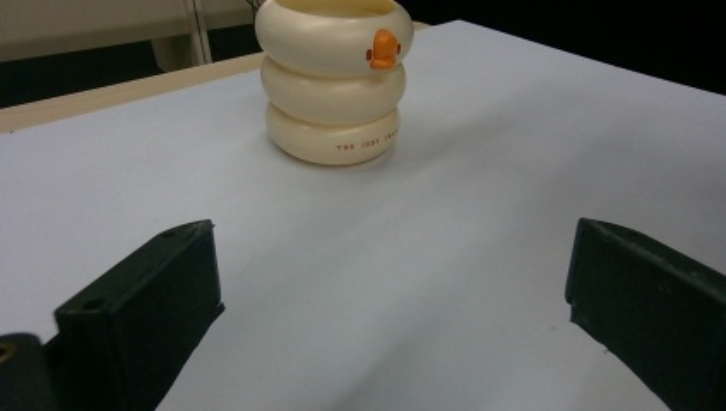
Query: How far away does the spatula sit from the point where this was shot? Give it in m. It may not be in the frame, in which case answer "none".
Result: none
